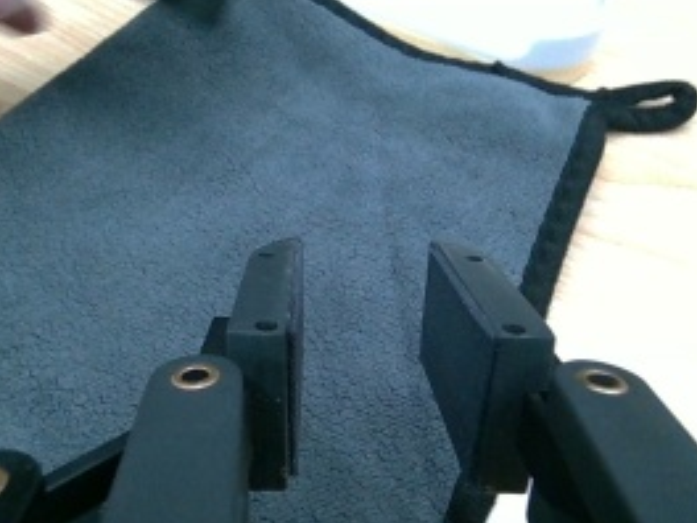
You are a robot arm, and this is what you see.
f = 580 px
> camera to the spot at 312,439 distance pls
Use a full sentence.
Relative to the camera, the spot at 312,439 sits at a depth of 13.5 cm.
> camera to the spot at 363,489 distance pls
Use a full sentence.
Relative to the camera, the spot at 363,489 sits at a depth of 13.4 cm.
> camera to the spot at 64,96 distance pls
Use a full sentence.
Relative to the camera, the spot at 64,96 sits at a depth of 20.9 cm.
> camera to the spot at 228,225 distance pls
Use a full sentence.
Relative to the camera, the spot at 228,225 sits at a depth of 18.3 cm.
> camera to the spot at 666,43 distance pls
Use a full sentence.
Relative to the camera, the spot at 666,43 sits at a depth of 28.0 cm.
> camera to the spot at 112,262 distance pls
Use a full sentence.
Relative to the camera, the spot at 112,262 sits at a depth of 16.9 cm.
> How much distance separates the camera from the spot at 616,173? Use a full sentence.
The distance between the lens and the spot at 616,173 is 21.7 cm.
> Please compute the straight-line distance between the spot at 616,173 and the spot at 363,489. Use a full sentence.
In the real scene, the spot at 616,173 and the spot at 363,489 are separated by 15.3 cm, point to point.
